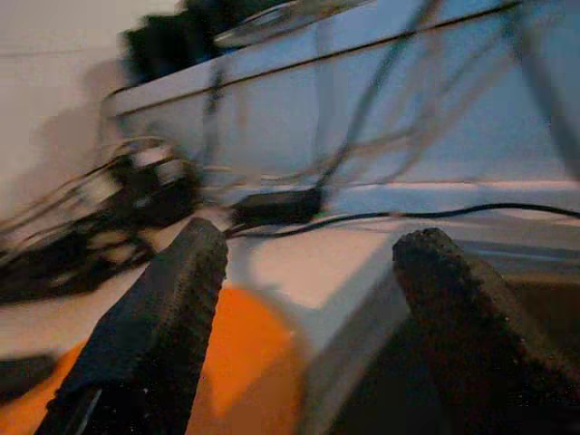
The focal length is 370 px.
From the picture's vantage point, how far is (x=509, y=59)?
0.301 metres

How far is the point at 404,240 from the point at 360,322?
205 mm

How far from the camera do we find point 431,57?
0.332 m

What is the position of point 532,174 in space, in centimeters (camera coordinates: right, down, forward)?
(23.0, -3.5, 33.9)

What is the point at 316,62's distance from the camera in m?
0.414

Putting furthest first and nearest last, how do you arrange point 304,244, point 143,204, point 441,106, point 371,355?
1. point 143,204
2. point 304,244
3. point 441,106
4. point 371,355

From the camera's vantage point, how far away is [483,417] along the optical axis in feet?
0.215

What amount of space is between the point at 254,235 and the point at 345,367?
26.6 centimetres

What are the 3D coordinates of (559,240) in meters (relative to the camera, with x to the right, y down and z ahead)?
(0.236, 0.026, 0.312)

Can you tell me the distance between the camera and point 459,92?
1.099ft

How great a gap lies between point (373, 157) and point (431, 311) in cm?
35.3

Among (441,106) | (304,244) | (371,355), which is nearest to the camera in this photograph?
(371,355)

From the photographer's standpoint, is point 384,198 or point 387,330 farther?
point 384,198

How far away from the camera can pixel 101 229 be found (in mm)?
553

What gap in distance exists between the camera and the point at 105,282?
471 millimetres

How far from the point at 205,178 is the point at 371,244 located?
0.355 meters

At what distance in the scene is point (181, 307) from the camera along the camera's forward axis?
0.068m

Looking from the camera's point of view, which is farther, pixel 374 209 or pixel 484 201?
pixel 374 209

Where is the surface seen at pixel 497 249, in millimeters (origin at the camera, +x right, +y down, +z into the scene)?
(189, 35, 326)

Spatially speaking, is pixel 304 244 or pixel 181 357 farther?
pixel 304 244

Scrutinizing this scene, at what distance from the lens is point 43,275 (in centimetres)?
45.1

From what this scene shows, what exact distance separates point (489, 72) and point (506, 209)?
0.134 meters

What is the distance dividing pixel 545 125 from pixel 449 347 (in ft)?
1.050
